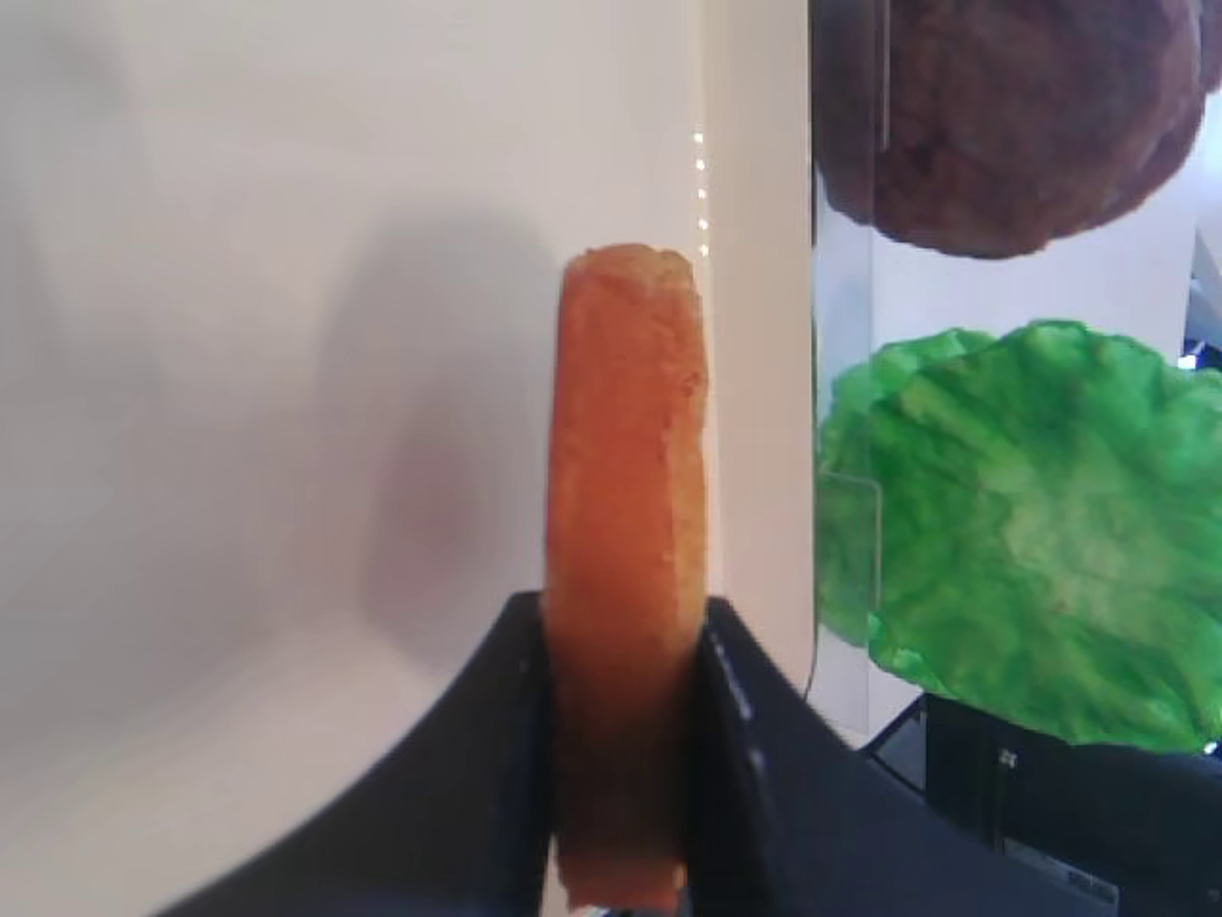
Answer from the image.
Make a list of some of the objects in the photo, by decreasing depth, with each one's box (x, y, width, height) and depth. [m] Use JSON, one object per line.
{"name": "green lettuce", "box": [817, 321, 405, 430], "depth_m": 0.257}
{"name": "dark brown round object", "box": [813, 0, 409, 258], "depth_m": 0.210}
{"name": "clear plastic container", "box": [810, 0, 412, 741], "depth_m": 0.209}

